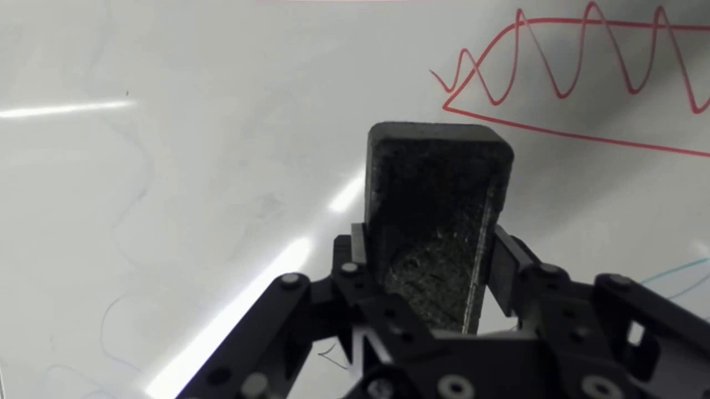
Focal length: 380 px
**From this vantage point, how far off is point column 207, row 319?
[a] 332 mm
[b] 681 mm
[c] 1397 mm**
[a] 332 mm

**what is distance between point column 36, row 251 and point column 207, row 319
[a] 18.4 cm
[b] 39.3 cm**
[a] 18.4 cm

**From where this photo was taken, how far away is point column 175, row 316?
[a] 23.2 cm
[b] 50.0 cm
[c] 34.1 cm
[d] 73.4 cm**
[c] 34.1 cm

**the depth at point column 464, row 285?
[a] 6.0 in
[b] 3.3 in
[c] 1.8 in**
[a] 6.0 in

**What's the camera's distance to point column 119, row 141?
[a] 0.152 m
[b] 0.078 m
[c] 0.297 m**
[c] 0.297 m

